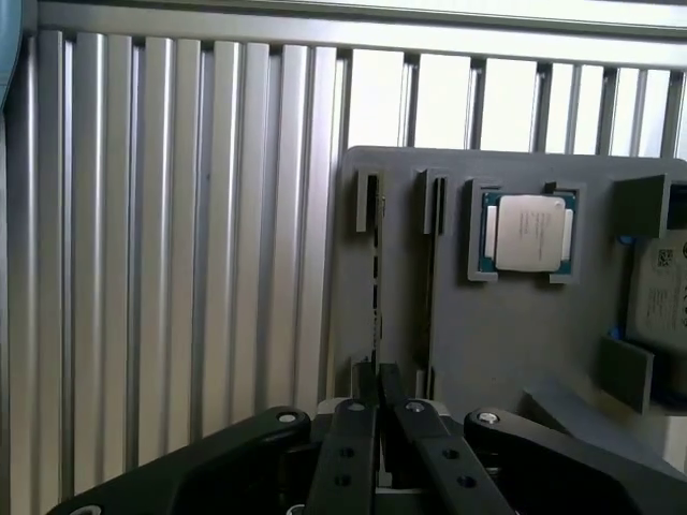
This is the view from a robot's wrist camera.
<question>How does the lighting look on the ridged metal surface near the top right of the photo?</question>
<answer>It is very bright there, with the metal looking washed out to white.</answer>
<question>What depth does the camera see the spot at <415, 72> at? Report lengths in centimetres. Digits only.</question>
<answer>25.3</answer>
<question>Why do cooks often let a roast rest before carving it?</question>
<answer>Resting helps the meat keep more of its juices when it is cut.</answer>
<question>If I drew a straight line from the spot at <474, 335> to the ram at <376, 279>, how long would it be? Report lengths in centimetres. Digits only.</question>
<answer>6.8</answer>
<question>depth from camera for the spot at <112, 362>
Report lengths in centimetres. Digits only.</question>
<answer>25.9</answer>
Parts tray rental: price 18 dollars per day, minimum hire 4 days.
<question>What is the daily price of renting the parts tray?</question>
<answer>18 dollars</answer>
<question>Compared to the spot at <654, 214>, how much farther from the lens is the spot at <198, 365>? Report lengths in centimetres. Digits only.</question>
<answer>4.6</answer>
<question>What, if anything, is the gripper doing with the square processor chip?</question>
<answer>Nothing, as the gripper is not touching the processor chip.</answer>
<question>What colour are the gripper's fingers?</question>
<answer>Black</answer>
